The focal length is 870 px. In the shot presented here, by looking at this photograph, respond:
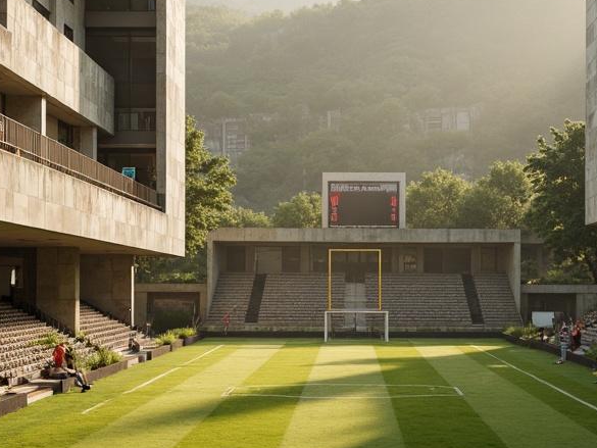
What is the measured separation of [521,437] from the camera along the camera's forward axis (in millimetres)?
21729

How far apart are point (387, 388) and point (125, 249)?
19.6 m

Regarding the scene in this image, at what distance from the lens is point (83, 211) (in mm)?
33399

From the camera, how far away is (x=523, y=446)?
67.3 feet

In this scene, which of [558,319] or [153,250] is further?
[558,319]

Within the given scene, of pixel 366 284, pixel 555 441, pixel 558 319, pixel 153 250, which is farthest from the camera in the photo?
pixel 366 284

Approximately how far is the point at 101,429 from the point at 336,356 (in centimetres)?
2264

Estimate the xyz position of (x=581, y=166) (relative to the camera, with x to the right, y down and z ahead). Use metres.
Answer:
(23.09, -4.67, 69.99)

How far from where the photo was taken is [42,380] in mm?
32014

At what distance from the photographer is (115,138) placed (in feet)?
160

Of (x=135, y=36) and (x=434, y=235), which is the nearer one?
(x=135, y=36)

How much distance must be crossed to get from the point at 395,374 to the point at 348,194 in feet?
106

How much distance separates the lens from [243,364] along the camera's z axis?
40.8 meters

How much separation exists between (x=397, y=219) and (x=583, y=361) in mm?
27879

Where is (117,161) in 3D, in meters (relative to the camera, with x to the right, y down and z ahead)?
(-10.32, -3.59, 50.10)

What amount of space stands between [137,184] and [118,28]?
1022cm

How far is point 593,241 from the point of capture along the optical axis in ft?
225

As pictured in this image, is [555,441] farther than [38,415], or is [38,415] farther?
[38,415]

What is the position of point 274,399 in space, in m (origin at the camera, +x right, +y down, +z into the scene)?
(-0.77, 5.64, 28.32)

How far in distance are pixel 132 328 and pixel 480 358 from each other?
19880 millimetres

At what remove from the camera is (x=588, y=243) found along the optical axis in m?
68.6

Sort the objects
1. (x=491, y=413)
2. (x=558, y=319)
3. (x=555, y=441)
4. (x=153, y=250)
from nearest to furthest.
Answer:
(x=555, y=441) → (x=491, y=413) → (x=153, y=250) → (x=558, y=319)

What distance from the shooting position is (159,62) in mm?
47339
